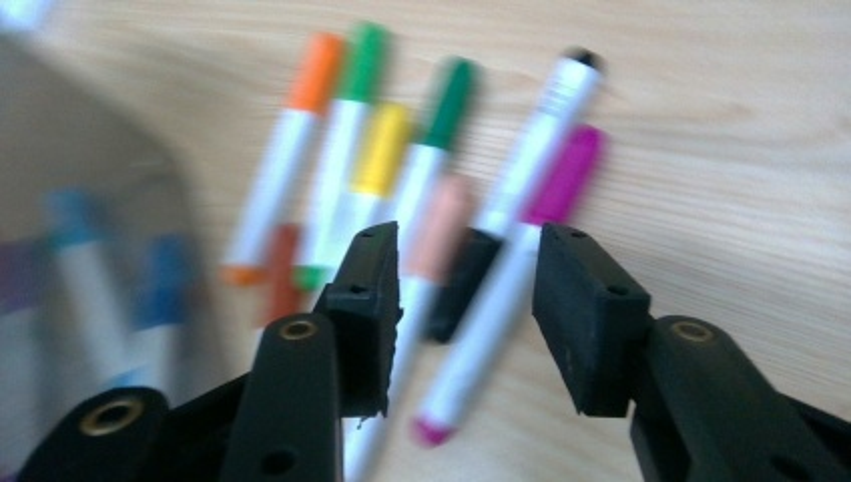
[INFO] the magenta-capped marker @ (550, 207) major axis length: 4.3cm.
[INFO] the magenta-capped marker @ (550, 207) width: 1.4cm.
[INFO] the magenta-capped marker @ (550, 207) depth estimate: 16.5cm.
